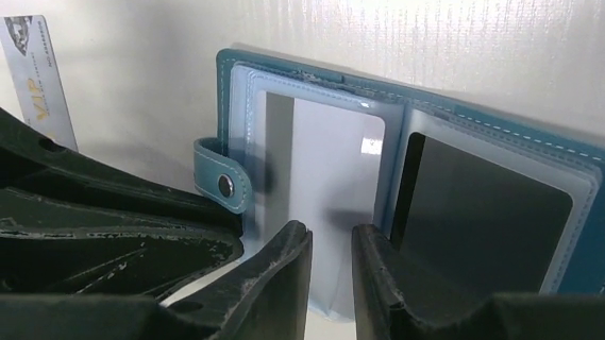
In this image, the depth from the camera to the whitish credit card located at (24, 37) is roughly 24.7 centimetres.
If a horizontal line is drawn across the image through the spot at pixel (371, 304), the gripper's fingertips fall above it.
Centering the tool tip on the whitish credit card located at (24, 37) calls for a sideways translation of 18.5 centimetres to the left.
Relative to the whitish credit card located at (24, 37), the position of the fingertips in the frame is lower.
